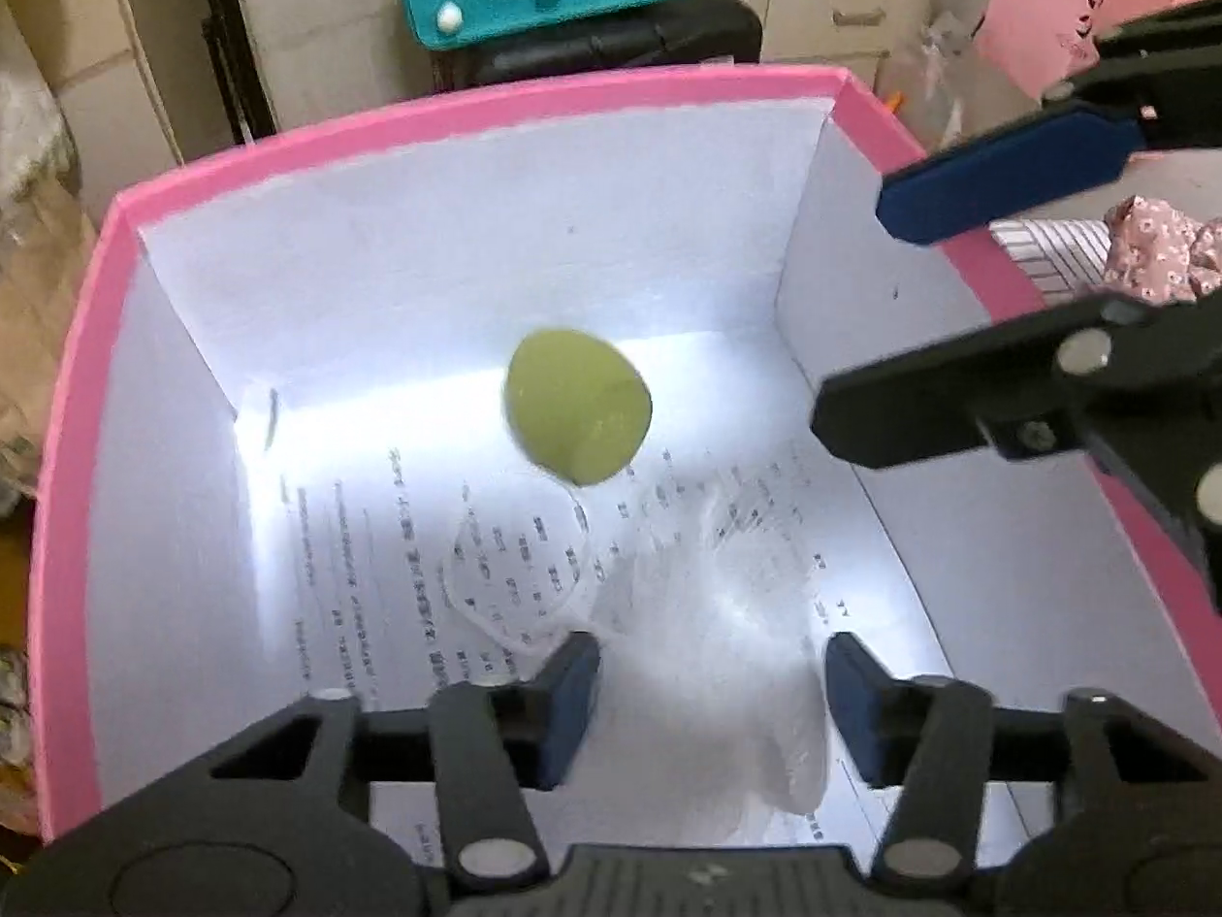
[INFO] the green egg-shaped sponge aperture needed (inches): 2
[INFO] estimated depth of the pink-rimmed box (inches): 6
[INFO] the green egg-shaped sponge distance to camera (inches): 8
